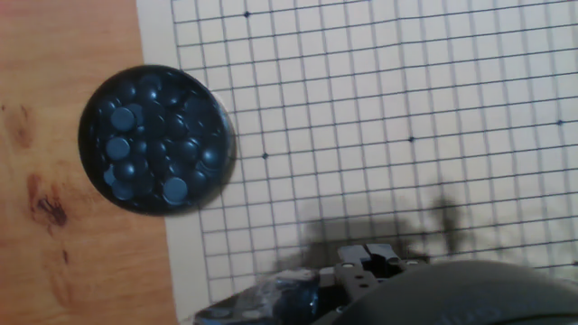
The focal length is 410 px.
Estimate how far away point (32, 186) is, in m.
0.41
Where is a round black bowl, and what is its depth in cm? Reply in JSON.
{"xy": [157, 139], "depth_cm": 36.4}
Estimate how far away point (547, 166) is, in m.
0.39
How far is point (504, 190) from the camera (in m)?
0.39
